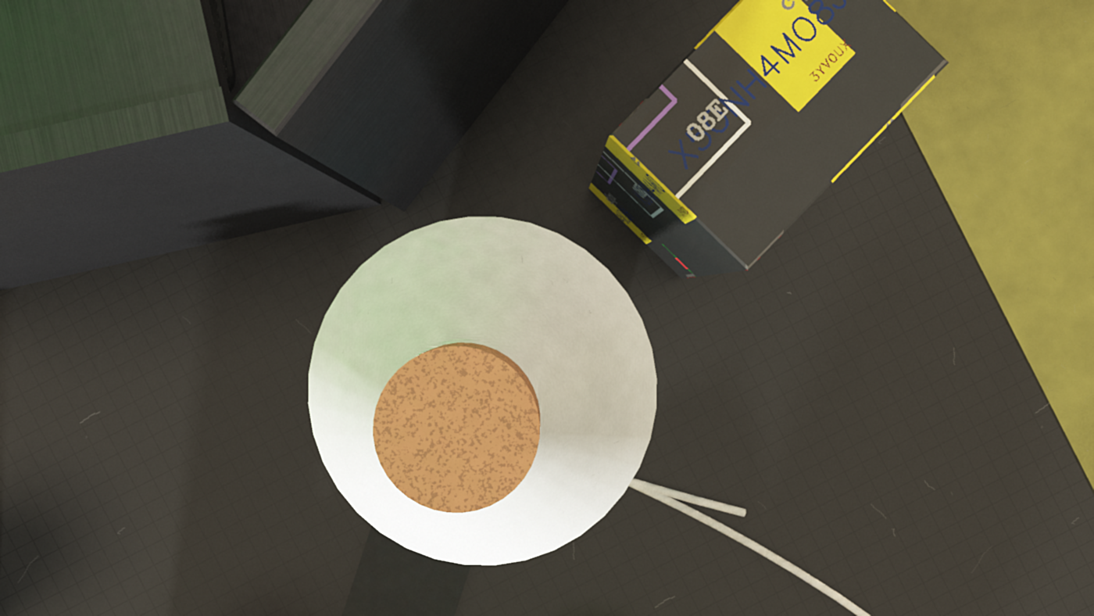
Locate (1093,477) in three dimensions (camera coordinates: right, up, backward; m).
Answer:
(0.702, -0.217, -1.383)

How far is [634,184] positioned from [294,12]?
20.8 cm

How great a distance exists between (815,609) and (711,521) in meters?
0.065

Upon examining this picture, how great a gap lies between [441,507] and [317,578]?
337 millimetres

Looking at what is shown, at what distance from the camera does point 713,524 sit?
50.1 cm

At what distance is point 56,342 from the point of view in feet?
1.654

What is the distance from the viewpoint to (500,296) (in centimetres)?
23.5

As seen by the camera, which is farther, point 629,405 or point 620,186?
point 620,186

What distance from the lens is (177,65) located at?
263 mm

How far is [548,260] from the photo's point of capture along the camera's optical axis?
0.843 ft

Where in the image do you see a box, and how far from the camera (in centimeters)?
(759,127), 33.6 centimeters

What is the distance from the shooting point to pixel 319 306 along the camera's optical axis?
504 mm

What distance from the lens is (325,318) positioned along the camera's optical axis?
0.270 meters

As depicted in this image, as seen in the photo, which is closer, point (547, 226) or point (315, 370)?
point (315, 370)

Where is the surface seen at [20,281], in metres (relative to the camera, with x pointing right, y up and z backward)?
(-0.238, 0.012, -0.488)

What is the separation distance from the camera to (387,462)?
193 mm

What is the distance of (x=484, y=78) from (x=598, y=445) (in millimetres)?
242

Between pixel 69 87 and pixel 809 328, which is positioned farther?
pixel 809 328
